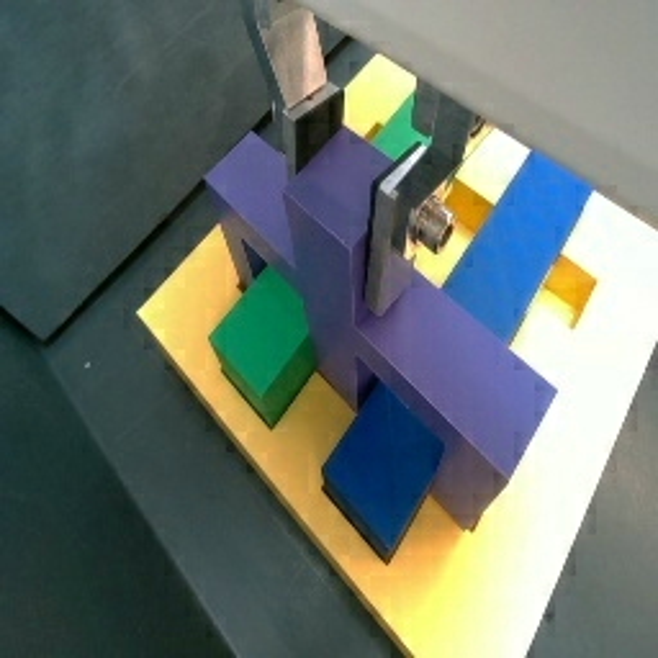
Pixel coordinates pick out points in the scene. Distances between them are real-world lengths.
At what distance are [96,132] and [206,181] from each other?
0.166 meters

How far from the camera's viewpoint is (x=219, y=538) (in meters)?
0.236

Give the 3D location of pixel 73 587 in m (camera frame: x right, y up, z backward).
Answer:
(-0.103, -0.080, -0.166)

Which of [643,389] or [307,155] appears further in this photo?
[643,389]

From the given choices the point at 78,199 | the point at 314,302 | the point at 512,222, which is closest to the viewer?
the point at 314,302

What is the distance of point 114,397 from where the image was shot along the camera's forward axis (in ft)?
0.900

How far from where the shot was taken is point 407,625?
170 mm

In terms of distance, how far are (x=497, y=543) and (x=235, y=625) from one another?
0.141m

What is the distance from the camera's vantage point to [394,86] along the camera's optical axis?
29.4 cm

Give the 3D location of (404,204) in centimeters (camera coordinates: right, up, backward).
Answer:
(2.3, 2.6, -10.9)

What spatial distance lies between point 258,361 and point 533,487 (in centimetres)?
13.6

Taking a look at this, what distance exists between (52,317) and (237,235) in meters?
0.183

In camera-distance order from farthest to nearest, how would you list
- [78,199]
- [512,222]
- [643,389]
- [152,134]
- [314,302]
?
[152,134], [78,199], [643,389], [512,222], [314,302]

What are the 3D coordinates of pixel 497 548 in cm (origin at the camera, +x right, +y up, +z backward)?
(7.9, -7.3, -17.9)

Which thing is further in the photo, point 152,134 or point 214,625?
point 152,134

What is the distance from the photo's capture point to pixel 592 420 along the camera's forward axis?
19.8 centimetres

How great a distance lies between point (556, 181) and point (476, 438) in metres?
0.150

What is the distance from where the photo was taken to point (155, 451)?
0.258 m

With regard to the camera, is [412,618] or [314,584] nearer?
[412,618]

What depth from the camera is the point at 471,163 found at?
26.3cm

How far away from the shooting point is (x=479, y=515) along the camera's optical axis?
0.507 ft

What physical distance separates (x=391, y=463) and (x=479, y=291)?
78mm

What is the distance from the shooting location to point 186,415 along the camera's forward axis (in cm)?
26.6
